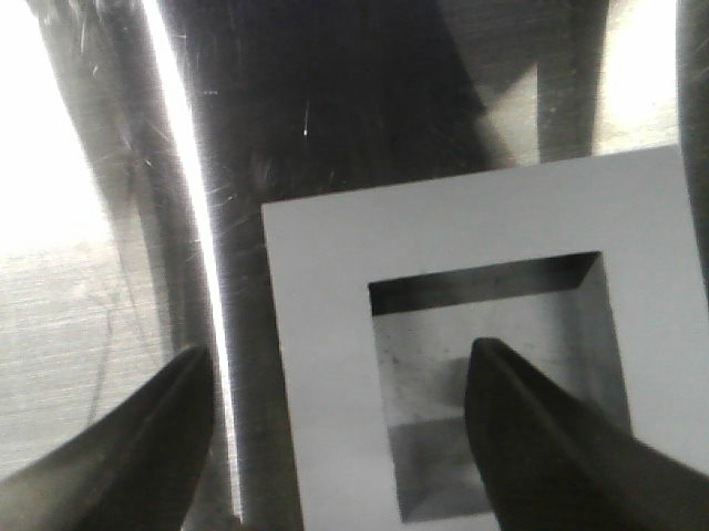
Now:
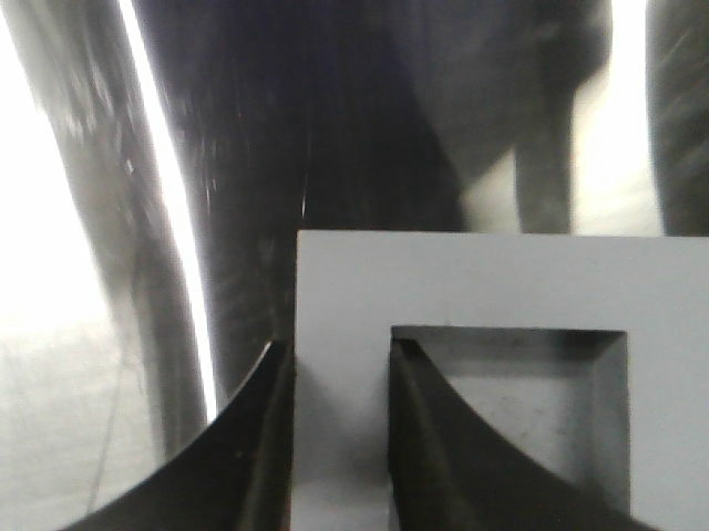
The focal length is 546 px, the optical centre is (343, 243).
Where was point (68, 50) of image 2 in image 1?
out of view
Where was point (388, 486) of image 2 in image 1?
moved
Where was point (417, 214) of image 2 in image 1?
[440, 137]
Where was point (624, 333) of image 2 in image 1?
moved
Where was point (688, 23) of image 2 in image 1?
out of view
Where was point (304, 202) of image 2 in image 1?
[306, 120]
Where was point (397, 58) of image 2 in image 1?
out of view
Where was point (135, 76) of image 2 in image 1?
out of view
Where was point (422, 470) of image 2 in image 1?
on the gripper
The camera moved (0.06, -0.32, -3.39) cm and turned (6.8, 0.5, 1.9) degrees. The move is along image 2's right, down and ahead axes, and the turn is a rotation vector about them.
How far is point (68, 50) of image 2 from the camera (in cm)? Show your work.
In image 1: out of view, so can't triangulate
Depth ≈ 24.3 cm
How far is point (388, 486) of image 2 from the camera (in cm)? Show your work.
In image 1: it moved, so can't triangulate
Depth ≈ 11.4 cm
